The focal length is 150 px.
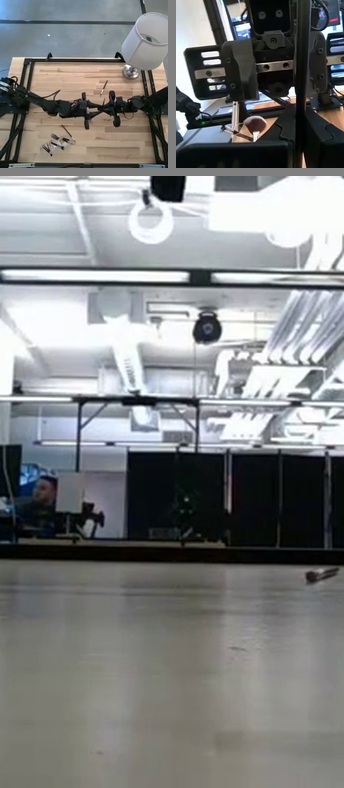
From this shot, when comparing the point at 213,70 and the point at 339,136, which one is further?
the point at 213,70

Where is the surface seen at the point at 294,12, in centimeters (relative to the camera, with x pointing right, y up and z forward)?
(3.6, 7.4, 15.3)

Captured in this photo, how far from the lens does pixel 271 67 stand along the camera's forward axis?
0.153 m

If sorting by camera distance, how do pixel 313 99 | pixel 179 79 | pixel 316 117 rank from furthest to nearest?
pixel 179 79, pixel 313 99, pixel 316 117

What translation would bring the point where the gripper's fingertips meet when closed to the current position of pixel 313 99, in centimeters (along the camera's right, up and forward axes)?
(21.4, -5.0, 55.1)

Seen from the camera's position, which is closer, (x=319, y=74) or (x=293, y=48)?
(x=319, y=74)

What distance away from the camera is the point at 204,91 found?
176mm

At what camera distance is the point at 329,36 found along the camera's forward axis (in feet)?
0.486

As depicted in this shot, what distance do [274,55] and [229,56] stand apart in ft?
0.145

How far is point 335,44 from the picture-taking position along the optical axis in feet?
0.492

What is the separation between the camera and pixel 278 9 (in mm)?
152

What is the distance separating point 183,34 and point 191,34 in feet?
0.461

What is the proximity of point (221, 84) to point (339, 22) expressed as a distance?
1006 mm

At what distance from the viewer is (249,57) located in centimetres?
13.6

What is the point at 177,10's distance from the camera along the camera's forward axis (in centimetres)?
282.4

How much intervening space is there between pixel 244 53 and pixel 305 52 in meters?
0.072

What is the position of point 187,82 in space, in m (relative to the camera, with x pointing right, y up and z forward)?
(-1.266, 0.021, 2.912)

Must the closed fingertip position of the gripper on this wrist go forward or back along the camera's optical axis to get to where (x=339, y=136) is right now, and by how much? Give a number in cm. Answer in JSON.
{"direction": "back", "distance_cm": 4.9}

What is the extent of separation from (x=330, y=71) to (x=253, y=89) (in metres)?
0.087

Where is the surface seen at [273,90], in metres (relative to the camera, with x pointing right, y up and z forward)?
(0.015, -0.007, 0.162)

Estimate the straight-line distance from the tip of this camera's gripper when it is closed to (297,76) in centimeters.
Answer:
3.3

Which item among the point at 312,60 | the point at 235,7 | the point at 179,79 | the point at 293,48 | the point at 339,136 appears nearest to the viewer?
the point at 339,136

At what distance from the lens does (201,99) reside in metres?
0.175

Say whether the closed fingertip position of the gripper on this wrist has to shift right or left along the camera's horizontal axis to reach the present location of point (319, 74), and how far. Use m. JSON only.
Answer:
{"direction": "right", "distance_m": 0.025}

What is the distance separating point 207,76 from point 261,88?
0.057 meters

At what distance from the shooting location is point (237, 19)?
11.057 ft
